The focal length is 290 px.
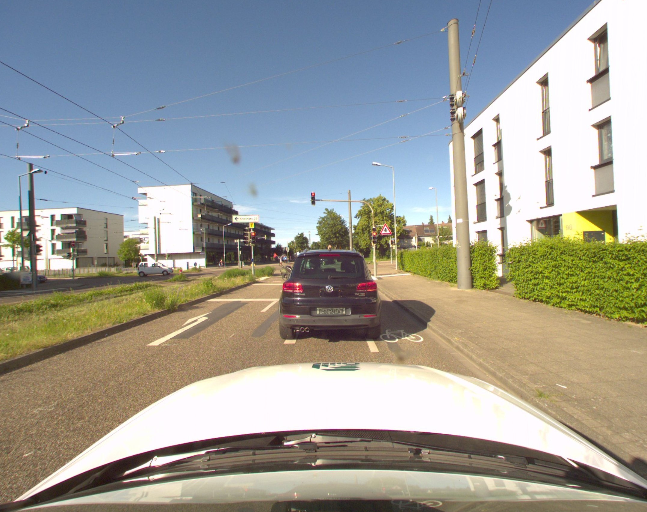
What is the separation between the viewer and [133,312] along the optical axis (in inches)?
294

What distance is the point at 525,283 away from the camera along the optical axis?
775cm

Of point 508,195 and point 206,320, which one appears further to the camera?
point 508,195

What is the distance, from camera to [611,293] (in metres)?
5.41

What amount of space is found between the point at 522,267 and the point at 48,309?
14.9 metres

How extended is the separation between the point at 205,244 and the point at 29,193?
3807cm

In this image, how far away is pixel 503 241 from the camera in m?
14.8

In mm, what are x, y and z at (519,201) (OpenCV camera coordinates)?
(9044, -2463, 13051)

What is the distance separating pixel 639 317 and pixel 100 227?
82.7 m

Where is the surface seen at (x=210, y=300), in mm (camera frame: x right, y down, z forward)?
(-3918, 1515, 10217)

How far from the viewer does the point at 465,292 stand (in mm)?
9581

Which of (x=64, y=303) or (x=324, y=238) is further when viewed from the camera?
(x=324, y=238)

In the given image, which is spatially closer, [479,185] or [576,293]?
[576,293]

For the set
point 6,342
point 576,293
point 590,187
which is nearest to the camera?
point 6,342

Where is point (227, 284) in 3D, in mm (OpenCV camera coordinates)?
(-4568, 1327, 14036)

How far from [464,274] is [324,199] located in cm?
1145

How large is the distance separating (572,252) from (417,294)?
15.2ft

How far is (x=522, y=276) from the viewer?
7800mm

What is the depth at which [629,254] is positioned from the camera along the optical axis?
4950 mm

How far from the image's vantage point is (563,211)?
418 inches

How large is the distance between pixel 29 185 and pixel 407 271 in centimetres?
3140

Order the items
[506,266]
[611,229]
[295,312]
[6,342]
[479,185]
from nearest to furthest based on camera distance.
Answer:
[295,312], [6,342], [506,266], [611,229], [479,185]

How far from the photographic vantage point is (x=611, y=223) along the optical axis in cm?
1003
